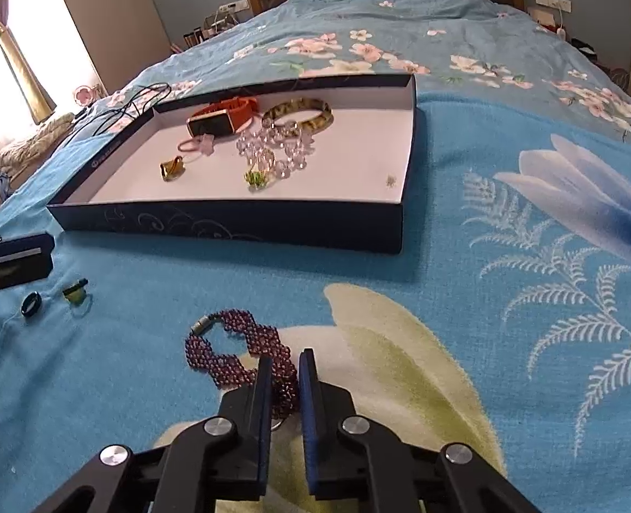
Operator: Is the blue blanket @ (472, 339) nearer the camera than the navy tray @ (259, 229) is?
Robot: Yes.
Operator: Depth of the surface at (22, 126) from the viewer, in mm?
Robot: Around 1638mm.
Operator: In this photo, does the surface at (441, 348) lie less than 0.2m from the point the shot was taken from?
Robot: Yes.
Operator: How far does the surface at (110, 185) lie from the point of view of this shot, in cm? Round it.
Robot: Around 28cm.
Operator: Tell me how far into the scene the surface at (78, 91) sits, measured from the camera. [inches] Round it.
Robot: Around 73in.
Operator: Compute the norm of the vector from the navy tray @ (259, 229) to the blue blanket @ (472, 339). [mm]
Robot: Around 118mm.
